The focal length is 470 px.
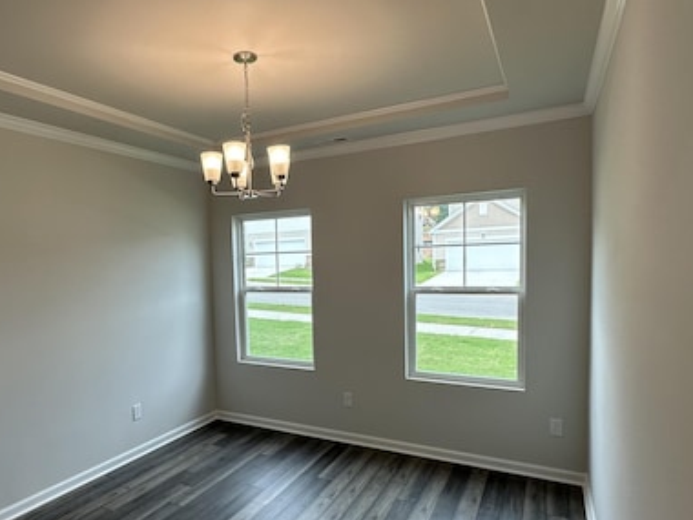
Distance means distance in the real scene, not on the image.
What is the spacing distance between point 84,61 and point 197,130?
4.33 feet

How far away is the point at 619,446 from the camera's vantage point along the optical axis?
6.61 feet

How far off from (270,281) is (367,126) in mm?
1762

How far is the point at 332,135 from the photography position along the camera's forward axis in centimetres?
387

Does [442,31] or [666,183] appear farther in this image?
[442,31]

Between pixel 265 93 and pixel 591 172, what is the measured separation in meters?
2.20

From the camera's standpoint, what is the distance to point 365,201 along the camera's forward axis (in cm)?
409

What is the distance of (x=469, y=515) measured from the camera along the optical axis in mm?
3058

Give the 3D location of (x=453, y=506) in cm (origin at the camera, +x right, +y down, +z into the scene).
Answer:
(68, 164, 316)

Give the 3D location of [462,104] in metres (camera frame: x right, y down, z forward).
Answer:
(0.72, -1.01, 3.37)

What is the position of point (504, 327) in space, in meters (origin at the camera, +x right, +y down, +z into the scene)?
(1.16, 0.53, 3.82)

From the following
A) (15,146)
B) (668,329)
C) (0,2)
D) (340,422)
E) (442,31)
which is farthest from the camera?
(340,422)

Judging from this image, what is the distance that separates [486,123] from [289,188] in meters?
1.69

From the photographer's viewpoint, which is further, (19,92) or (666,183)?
(19,92)

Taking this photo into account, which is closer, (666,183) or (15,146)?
(666,183)

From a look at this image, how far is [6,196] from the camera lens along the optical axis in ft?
9.29

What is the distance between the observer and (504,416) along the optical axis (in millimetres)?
3707

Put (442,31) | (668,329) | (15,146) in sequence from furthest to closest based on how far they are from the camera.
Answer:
(15,146) > (442,31) > (668,329)

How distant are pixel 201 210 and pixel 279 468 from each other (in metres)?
2.54

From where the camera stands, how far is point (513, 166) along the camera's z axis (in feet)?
12.1

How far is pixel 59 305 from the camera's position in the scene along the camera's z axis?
314 centimetres

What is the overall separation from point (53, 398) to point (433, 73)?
10.8 feet

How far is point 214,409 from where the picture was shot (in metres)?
4.70
